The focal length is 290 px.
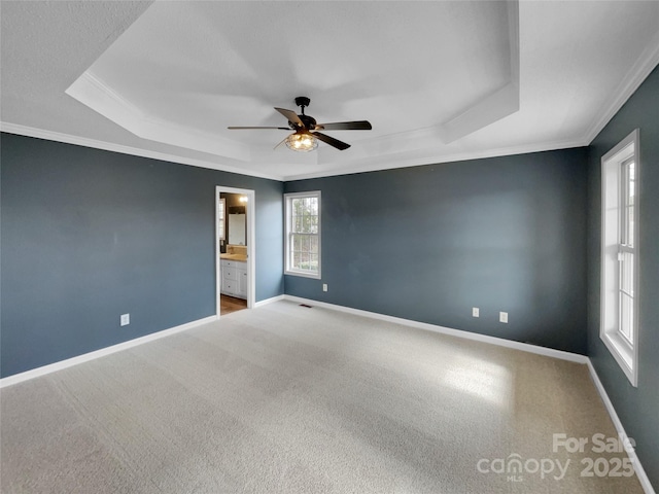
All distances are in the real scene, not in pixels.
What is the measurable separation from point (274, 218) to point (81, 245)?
9.72 ft

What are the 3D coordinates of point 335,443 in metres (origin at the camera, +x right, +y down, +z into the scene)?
(0.04, 1.35, 1.97)

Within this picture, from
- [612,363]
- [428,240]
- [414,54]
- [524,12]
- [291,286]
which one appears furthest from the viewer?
[291,286]

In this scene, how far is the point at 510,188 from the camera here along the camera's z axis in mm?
3477

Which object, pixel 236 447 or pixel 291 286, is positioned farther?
pixel 291 286

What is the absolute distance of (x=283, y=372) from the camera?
2.93 metres

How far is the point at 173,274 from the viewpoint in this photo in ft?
13.1

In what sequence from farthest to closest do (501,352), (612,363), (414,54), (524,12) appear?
1. (501,352)
2. (612,363)
3. (414,54)
4. (524,12)

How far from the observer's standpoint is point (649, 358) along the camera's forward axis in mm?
1608

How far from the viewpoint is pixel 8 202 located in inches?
105

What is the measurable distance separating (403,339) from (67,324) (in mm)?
3863

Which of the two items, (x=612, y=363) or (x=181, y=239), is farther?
(x=181, y=239)

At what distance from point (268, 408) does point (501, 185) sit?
11.7ft

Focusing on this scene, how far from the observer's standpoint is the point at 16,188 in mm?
2695

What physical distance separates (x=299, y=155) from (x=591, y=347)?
4.16m

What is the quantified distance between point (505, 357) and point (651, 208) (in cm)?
222

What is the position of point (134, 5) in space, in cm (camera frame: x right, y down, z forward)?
(-86, -106, 126)

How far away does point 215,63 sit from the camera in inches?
79.1

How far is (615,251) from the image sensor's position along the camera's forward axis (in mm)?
2480

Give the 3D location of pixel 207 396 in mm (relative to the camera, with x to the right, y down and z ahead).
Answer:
(-1067, 1310, 2500)

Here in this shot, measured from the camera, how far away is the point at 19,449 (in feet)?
6.23

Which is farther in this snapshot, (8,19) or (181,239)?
(181,239)

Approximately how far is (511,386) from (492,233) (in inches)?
70.4
